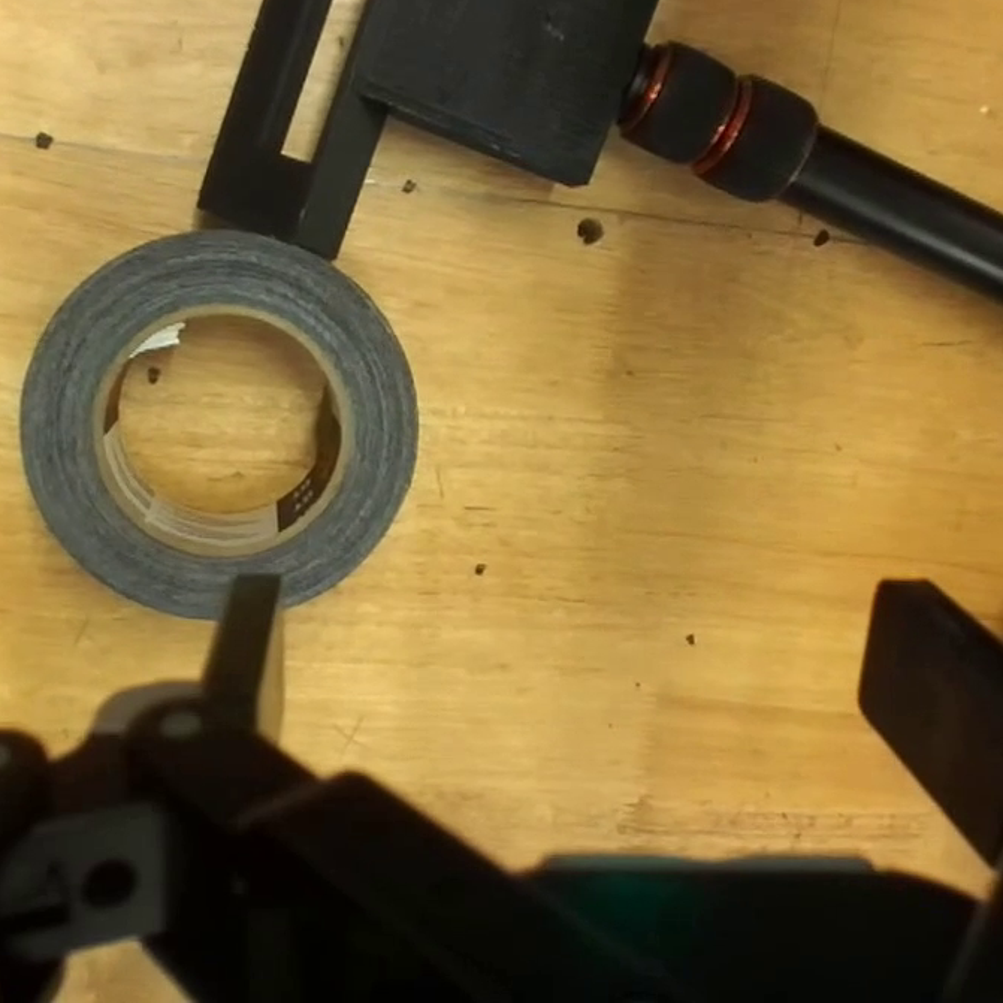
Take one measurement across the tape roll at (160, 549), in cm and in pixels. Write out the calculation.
Actual size ≈ 12.6 cm
Edges: (25, 456), (414, 388)
Size in the image = √((414 − 25)² + (456 − 388)²) = 395 px
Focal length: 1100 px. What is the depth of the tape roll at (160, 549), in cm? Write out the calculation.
Distance from the camera = focal length × actual size / size in the image = 1100 × 12.6 / 395 = 35.1 cm
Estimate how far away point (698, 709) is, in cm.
44.6
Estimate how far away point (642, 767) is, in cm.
44.8
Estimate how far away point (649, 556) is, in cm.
43.1
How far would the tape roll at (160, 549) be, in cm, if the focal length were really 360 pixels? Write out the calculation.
Distance from the camera = focal length × actual size / size in the image = 360 × 12.6 / 395 = 11.5 cm
